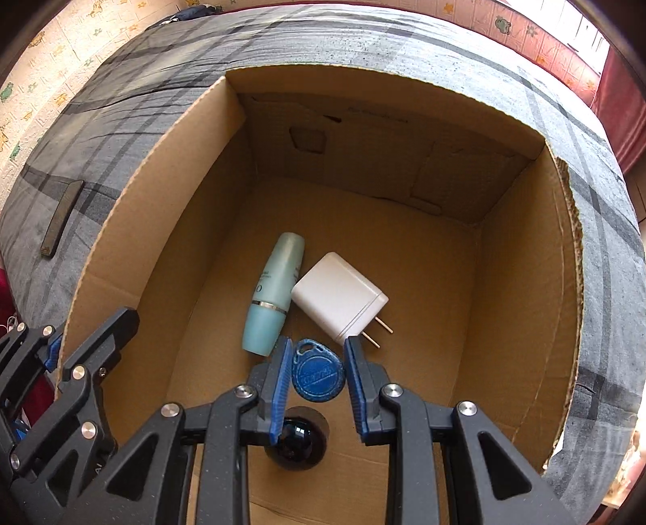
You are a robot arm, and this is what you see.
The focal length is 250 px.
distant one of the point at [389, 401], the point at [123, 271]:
The point at [123, 271].
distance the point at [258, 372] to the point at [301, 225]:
13.2 cm.
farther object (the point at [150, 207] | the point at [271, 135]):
The point at [271, 135].
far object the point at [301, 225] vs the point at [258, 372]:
The point at [301, 225].
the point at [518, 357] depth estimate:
9.0 cm.
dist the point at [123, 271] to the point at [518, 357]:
20.8 cm.
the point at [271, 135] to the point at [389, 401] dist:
19.2 cm.
